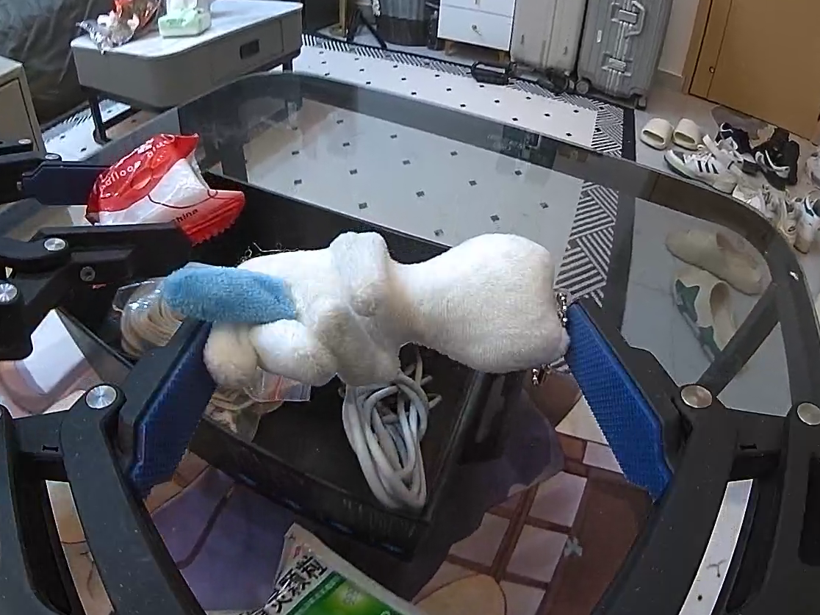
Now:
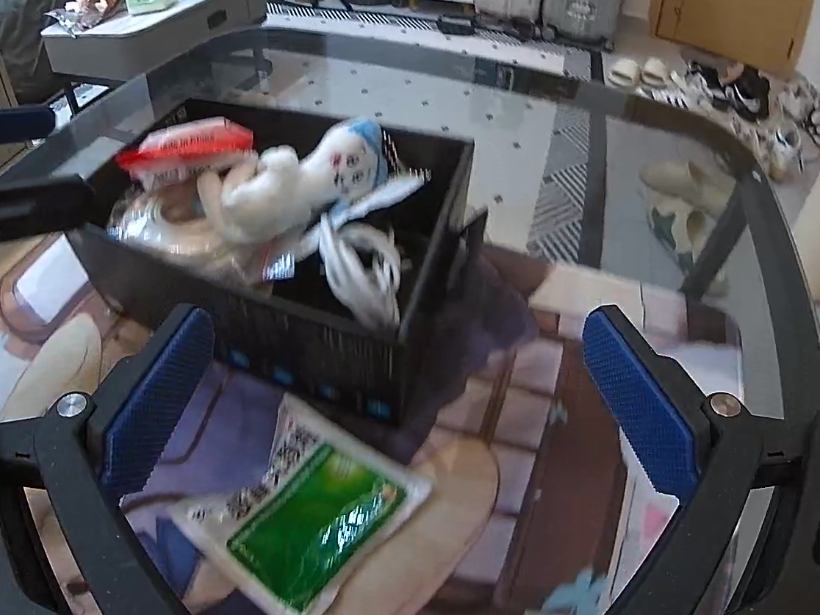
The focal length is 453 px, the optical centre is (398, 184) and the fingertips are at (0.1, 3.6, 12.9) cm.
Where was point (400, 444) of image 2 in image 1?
[409, 573]
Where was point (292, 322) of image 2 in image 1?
[308, 482]
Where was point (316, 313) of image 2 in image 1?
[335, 480]
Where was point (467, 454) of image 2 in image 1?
[476, 588]
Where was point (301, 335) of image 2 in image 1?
[317, 492]
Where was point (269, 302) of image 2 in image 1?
[284, 461]
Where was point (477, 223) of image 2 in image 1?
[508, 376]
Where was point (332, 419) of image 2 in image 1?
[341, 552]
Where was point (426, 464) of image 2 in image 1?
[434, 597]
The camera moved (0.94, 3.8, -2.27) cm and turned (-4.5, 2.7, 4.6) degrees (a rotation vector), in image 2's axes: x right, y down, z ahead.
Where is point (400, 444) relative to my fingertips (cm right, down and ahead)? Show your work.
In image 1: (409, 573)
Lens distortion: too large to triangulate
Depth ≈ 16.8 cm
Right of the camera ≈ 0.0 cm
Down from the camera ≈ 10.9 cm
Offset = (right, down, depth) − fingertips = (0.0, 10.9, 16.8) − (0.1, 3.6, 12.9) = (-0.1, 7.3, 3.9) cm
Between the fingers? no
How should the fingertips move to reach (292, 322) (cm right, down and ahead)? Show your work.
In image 1: (308, 482)
Lens distortion: too large to triangulate
Depth ≈ 14.1 cm
Right of the camera ≈ -3.5 cm
Down from the camera ≈ 4.5 cm
Offset = (right, down, depth) − fingertips = (-3.5, 4.5, 14.1) − (0.1, 3.6, 12.9) = (-3.6, 0.9, 1.2) cm
Between the fingers? maybe
